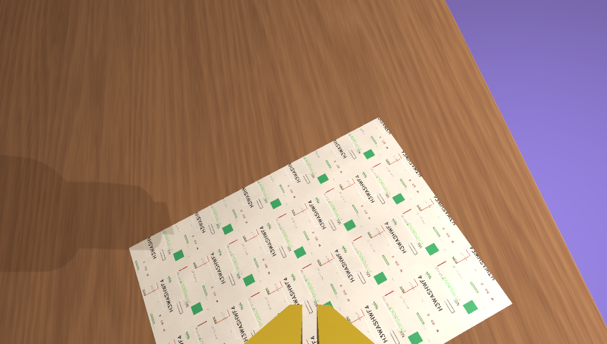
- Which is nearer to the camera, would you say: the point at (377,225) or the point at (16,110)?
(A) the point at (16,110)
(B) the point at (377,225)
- B
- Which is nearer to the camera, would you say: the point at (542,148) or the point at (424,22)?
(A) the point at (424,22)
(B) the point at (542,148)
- A
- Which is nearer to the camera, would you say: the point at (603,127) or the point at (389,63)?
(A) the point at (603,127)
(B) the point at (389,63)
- B
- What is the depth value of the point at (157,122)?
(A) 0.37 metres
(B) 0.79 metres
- A
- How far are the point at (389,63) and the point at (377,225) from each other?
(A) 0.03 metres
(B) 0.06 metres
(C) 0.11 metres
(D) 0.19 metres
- D
